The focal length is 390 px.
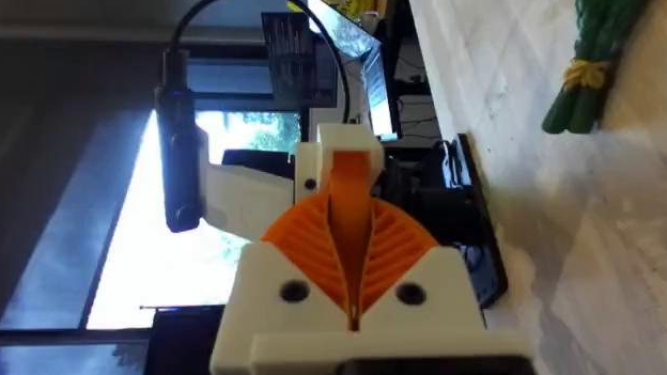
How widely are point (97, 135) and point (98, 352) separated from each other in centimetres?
158.1

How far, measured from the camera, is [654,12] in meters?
0.208

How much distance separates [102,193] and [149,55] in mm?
1377

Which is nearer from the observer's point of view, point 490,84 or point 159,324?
point 490,84

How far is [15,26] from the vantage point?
3334 mm

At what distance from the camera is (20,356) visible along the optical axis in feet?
7.268

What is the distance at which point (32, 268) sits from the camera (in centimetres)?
245.3

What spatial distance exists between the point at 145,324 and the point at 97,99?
1854 millimetres

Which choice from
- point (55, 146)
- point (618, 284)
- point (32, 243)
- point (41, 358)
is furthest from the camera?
point (55, 146)

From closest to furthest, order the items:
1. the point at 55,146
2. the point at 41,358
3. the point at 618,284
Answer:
the point at 618,284 → the point at 41,358 → the point at 55,146

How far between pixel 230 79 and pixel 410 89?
2.696 m

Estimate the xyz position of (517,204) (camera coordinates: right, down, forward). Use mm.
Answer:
(168, 16, 354)

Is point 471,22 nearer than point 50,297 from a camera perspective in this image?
Yes

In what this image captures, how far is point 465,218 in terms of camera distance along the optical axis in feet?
1.363

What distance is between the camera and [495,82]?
398 millimetres

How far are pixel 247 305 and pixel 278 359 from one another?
29 mm

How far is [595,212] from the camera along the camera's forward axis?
10.01 inches

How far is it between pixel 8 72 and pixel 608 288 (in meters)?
4.190

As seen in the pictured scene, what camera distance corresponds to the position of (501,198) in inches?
15.16

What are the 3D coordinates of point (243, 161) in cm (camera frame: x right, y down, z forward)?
(-8.1, -2.3, 35.1)

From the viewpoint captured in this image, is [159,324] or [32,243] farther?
[32,243]

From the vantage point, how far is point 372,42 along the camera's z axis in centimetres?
114.8

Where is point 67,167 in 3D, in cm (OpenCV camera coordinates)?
(-189.4, -14.6, 282.2)
